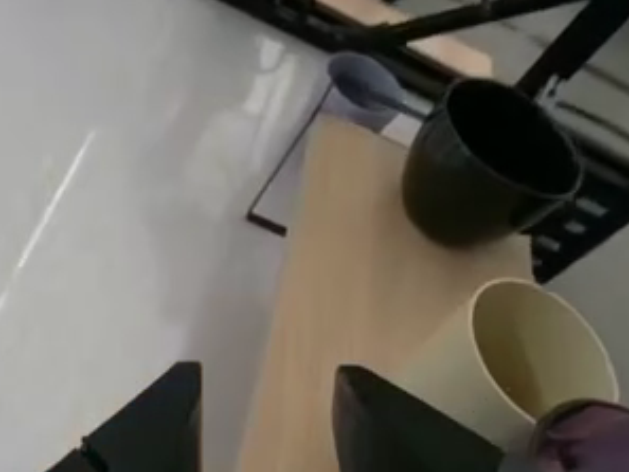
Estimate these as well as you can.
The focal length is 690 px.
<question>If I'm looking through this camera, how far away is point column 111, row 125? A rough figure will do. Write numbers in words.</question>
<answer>Sixty-three centimetres.</answer>
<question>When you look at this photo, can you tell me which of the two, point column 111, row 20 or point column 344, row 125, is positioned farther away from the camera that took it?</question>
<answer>Point column 111, row 20.</answer>
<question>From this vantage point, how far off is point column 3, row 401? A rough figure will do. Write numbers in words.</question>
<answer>Forty-five centimetres.</answer>
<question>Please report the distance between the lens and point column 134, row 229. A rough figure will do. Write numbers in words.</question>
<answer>Fifty-seven centimetres.</answer>
